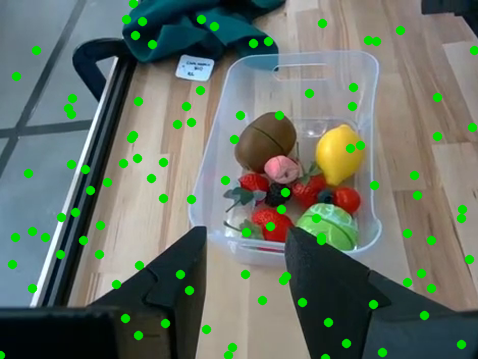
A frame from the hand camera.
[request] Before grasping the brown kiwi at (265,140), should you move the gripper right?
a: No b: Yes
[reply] b
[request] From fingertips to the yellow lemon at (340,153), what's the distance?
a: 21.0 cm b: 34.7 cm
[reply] a
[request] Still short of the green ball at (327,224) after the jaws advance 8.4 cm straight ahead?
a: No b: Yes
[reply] b
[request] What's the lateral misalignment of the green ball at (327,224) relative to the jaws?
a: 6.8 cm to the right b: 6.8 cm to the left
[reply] a
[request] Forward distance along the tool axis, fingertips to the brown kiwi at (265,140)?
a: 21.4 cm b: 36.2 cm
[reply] a
